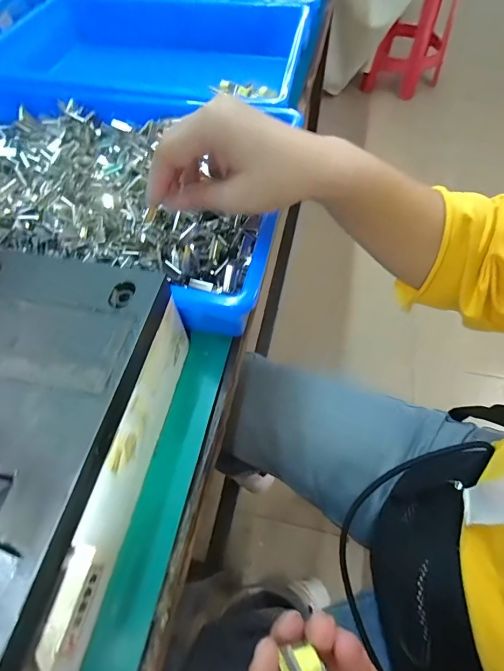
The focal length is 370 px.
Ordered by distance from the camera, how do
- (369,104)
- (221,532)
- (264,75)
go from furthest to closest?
1. (369,104)
2. (221,532)
3. (264,75)

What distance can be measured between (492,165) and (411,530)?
1.996m

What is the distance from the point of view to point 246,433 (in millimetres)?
463

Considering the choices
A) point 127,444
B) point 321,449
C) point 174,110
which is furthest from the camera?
point 321,449

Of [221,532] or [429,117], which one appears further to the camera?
[429,117]

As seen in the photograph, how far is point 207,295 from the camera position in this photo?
260mm

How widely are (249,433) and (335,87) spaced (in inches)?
70.72

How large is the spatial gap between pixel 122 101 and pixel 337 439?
0.439 m

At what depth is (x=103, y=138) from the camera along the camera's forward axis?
15.73 inches

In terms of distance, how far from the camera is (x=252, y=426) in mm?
459

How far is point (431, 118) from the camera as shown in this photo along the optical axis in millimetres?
1778

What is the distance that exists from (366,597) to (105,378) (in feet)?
1.297

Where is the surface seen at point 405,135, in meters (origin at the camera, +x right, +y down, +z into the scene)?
(0.756, -0.987, 1.852)

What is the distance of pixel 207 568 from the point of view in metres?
0.740

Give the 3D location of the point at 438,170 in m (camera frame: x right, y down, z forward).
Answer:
(0.937, -0.828, 1.886)

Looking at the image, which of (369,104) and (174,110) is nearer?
(174,110)

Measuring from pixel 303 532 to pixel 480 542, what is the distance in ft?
2.341

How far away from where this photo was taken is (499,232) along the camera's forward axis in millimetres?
276

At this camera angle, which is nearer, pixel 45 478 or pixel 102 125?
pixel 45 478

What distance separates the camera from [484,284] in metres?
0.298

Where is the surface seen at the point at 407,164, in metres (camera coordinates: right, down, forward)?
(0.785, -0.861, 1.888)

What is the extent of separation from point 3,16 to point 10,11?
0.018 metres

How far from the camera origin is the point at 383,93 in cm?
177.2
